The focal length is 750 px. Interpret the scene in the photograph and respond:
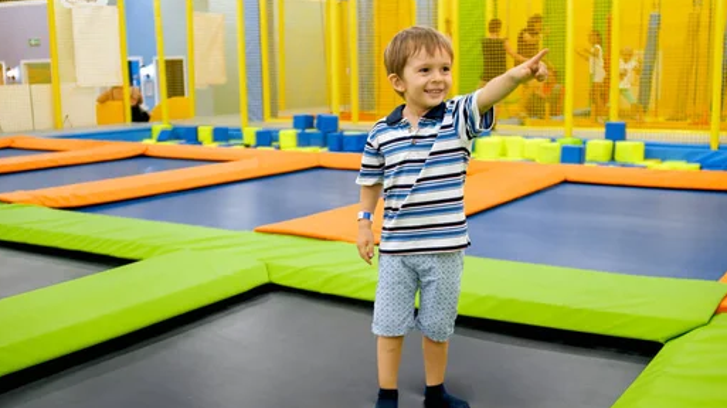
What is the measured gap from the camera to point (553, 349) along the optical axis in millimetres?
2240

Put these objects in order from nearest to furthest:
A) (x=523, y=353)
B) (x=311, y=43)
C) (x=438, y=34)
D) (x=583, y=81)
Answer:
(x=438, y=34) < (x=523, y=353) < (x=583, y=81) < (x=311, y=43)

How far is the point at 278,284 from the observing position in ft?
9.51

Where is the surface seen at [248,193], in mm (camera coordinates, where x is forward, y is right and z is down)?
(5027, -765, -71)

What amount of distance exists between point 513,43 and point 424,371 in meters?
6.86

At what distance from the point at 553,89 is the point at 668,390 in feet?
18.8

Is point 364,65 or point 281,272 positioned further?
point 364,65

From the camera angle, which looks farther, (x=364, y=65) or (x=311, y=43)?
(x=311, y=43)

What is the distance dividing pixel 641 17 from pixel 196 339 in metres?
6.18

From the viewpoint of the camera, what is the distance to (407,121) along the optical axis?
178 centimetres

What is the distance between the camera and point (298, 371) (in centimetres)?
209

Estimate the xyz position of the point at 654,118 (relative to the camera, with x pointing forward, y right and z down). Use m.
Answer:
(7.22, 2.79, -0.82)

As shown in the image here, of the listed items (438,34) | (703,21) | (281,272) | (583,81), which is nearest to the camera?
(438,34)

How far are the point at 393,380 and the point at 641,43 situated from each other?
6.54 meters

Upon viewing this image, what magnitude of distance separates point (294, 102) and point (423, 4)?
10.2ft

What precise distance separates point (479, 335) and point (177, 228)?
67.9 inches

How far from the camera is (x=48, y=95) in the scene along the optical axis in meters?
9.38

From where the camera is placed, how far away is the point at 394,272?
5.81ft

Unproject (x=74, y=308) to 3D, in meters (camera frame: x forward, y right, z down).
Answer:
(2.36, -0.90, 0.33)

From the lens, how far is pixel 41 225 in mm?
3680

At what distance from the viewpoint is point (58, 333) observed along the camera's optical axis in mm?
2175

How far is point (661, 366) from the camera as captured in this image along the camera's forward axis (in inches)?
74.5
